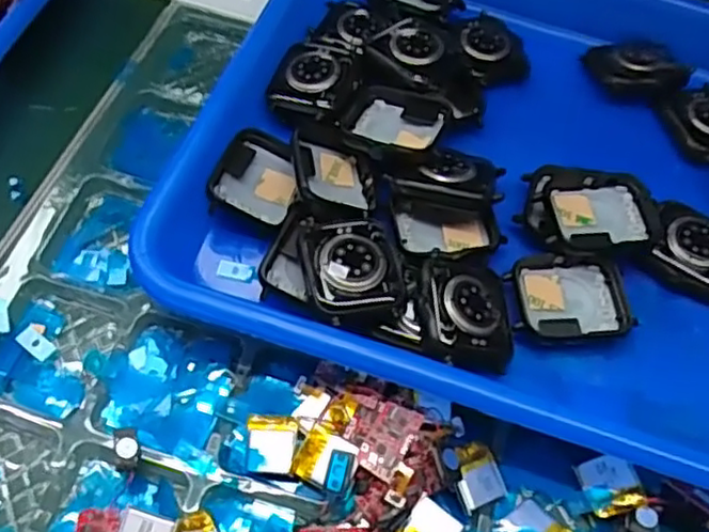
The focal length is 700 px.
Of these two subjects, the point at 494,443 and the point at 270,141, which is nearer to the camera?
the point at 494,443

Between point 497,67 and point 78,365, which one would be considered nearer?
point 78,365

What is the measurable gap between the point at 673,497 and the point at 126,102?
0.28 metres

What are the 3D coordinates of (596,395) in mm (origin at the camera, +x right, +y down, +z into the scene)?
(90, 49, 267)

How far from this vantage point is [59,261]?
28.6 cm

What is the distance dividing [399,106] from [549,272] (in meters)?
0.10

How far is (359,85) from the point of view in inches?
12.23

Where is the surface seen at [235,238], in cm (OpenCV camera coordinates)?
(-4.8, -1.1, 28.3)

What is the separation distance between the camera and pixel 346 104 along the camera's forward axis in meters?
0.31

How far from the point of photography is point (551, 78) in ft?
1.12

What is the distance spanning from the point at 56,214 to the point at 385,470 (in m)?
0.17

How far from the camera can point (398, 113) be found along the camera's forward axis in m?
0.31

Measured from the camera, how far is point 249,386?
0.868ft

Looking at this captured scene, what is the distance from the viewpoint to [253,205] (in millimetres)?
286

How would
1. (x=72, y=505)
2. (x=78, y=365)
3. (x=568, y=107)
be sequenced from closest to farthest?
(x=72, y=505) → (x=78, y=365) → (x=568, y=107)

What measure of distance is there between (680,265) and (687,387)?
50 mm

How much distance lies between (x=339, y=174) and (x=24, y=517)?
176mm

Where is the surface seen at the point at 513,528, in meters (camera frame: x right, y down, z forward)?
(0.054, 0.089, 0.241)

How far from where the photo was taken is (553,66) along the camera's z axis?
347mm

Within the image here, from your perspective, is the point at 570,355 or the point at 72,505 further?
the point at 570,355

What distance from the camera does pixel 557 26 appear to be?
36.5 cm

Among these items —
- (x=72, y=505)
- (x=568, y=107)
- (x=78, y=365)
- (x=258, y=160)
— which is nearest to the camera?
(x=72, y=505)

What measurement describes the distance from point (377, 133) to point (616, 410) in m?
0.15
